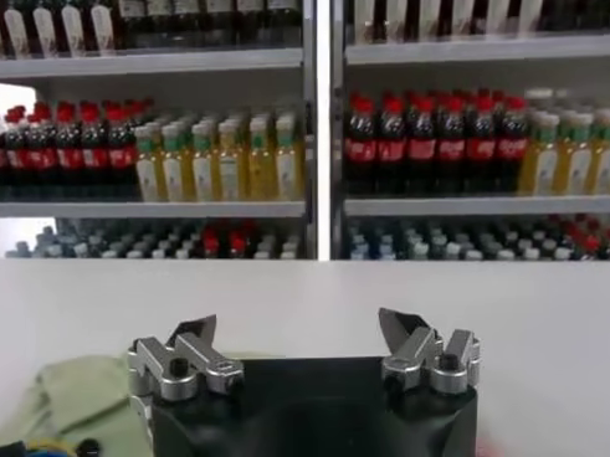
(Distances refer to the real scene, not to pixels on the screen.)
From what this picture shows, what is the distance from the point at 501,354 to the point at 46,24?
117.1cm

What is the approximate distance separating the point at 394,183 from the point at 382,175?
0.122 feet

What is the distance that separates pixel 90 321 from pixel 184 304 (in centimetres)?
9.2

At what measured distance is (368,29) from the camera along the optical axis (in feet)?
3.122

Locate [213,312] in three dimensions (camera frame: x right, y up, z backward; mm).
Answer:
(-93, -84, -409)

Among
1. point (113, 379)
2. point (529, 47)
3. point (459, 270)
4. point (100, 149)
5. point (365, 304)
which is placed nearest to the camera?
point (113, 379)

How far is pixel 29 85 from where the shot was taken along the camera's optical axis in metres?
1.278

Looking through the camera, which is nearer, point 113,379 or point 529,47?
point 113,379

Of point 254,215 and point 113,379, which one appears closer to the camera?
point 113,379

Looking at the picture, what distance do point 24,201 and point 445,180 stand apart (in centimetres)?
110.5

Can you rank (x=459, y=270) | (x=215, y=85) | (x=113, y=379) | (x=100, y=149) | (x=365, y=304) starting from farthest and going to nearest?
(x=215, y=85) > (x=100, y=149) > (x=459, y=270) > (x=365, y=304) > (x=113, y=379)

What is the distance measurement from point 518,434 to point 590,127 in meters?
0.948

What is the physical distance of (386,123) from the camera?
0.993m

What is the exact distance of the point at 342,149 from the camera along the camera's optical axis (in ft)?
3.044

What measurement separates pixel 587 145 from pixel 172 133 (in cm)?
99.2

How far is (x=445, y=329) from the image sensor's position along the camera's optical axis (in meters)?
0.377

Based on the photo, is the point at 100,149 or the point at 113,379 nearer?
the point at 113,379

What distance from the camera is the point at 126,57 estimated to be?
0.956m

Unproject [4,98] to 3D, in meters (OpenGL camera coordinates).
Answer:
(-1.211, 0.522, -1.607)

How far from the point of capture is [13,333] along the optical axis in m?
0.378

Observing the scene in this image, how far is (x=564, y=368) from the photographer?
326 millimetres

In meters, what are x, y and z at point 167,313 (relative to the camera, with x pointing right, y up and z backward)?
(-0.139, -0.086, -0.408)

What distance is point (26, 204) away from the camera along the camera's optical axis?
1.069 metres
